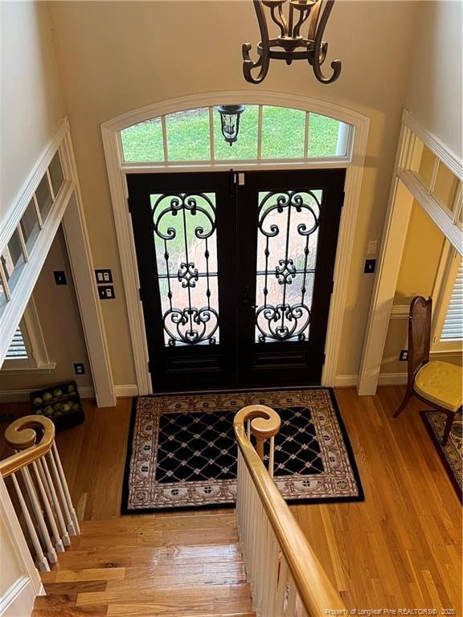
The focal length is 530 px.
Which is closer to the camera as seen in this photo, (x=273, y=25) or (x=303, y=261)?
(x=273, y=25)

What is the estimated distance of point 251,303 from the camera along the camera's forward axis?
4363mm

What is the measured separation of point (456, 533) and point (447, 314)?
1724 mm

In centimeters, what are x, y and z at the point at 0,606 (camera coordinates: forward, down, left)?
(228, 127, 99)

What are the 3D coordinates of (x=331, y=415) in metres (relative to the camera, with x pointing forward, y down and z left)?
(4.59, 0.92, -0.86)

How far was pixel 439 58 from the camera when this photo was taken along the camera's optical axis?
299 cm

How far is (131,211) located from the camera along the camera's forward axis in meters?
3.86

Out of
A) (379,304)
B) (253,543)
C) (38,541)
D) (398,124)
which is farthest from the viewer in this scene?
(379,304)

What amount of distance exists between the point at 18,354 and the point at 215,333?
1658mm

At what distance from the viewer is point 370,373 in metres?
4.68

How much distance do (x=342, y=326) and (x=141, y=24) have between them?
274 centimetres

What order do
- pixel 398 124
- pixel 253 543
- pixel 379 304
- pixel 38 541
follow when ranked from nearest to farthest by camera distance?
1. pixel 253 543
2. pixel 38 541
3. pixel 398 124
4. pixel 379 304

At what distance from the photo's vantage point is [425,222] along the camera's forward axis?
4.06 metres

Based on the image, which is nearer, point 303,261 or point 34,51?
point 34,51

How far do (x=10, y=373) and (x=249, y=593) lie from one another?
9.36 ft

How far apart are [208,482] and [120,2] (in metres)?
3.27

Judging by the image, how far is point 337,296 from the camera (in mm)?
4340

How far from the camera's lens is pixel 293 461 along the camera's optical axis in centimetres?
420

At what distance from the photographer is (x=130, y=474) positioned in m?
4.11

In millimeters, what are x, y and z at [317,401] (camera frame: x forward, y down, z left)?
(4730, 823, -759)

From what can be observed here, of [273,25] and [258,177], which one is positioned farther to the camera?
[258,177]

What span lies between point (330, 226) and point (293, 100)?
39.2 inches

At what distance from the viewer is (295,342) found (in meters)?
4.64
